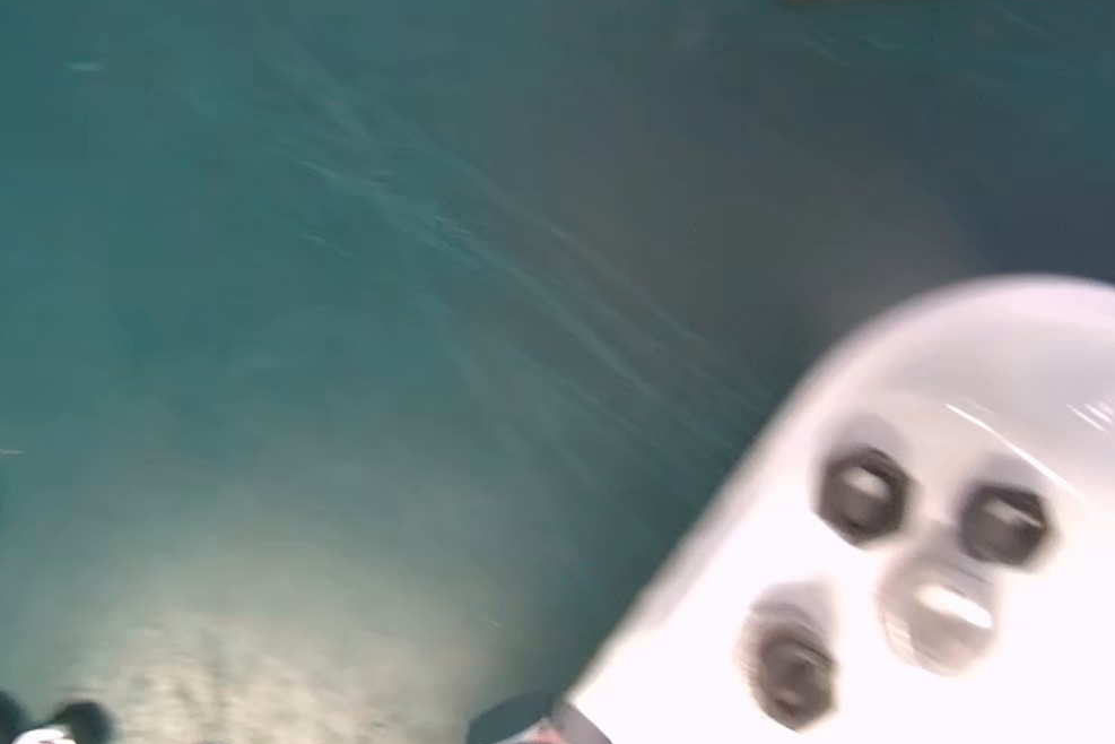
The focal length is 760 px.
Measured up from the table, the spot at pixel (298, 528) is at 0.0 centimeters.
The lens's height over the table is 20.4 centimeters.
